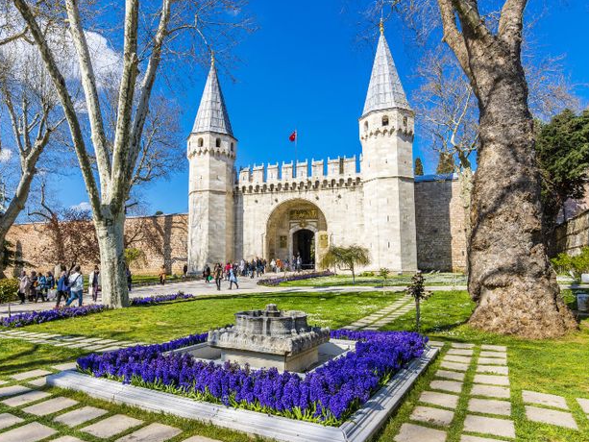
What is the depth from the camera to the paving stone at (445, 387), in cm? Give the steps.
Opposite edges: (430, 384), (461, 387)
Real span parallel to the image plane ≈ 32.8 cm
Span in pixels = √((461 − 430)² + (387 − 384)²) = 31 px
Focal length ≈ 380 px
Distance from the camera = focal length × real span ÷ span in pixels = 380 × 32.8 ÷ 31 = 402.1 cm
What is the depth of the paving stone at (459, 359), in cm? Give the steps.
Opposite edges: (444, 356), (470, 360)
Real span parallel to the image plane ≈ 35.7 cm
Span in pixels = √((470 − 444)² + (360 − 356)²) = 26 px
Distance from the camera = focal length × real span ÷ span in pixels = 380 × 35.7 ÷ 26 = 521.8 cm
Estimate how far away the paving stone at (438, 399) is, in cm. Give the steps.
Opposite edges: (420, 396), (457, 402)
Real span parallel to the image plane ≈ 36.0 cm
Span in pixels = √((457 − 420)² + (402 − 396)²) = 37 px
Distance from the camera = focal length × real span ÷ span in pixels = 380 × 36.0 ÷ 37 = 369.7 cm
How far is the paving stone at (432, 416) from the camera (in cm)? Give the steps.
Opposite edges: (412, 412), (452, 420)
Real span parallel to the image plane ≈ 34.1 cm
Span in pixels = √((452 − 412)² + (420 − 412)²) = 41 px
Distance from the camera = focal length × real span ÷ span in pixels = 380 × 34.1 ÷ 41 = 316.0 cm
